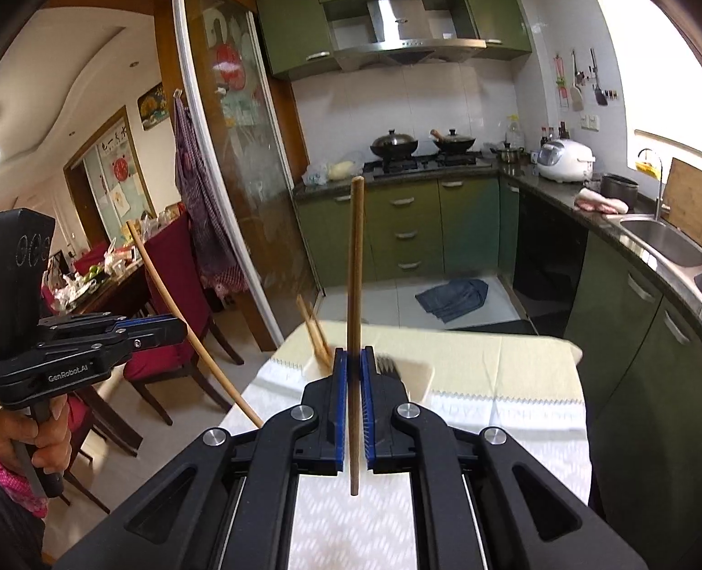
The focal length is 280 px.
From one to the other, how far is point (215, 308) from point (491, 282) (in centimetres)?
221.6

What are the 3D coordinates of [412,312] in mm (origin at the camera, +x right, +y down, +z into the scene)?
(394, 178, 1758)

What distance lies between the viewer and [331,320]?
1.845m

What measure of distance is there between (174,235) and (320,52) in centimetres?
138.7

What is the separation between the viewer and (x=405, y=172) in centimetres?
158.3

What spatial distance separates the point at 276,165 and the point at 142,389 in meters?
1.476

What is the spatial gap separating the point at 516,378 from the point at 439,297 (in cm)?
145.2

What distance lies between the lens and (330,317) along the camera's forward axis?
186.7 cm

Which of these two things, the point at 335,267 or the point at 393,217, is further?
the point at 335,267

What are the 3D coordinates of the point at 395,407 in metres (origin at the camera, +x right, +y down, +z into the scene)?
(0.014, 0.038, 0.081)

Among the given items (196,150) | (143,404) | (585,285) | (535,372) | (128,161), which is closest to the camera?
(535,372)

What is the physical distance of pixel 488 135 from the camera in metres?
1.768

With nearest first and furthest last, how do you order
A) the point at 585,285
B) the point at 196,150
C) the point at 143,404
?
the point at 585,285, the point at 196,150, the point at 143,404

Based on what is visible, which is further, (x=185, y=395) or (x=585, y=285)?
(x=185, y=395)

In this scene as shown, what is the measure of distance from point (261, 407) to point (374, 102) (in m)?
2.076

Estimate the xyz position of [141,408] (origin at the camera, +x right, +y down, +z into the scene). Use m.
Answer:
(-1.429, 0.835, 1.374)

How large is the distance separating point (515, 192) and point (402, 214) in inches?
27.67

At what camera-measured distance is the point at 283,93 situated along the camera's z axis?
5.239 ft

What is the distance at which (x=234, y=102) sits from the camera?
1044 mm

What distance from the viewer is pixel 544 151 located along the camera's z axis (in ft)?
3.489

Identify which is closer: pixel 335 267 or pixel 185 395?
pixel 185 395

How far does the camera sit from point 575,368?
1.208ft

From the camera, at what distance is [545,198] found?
950 millimetres
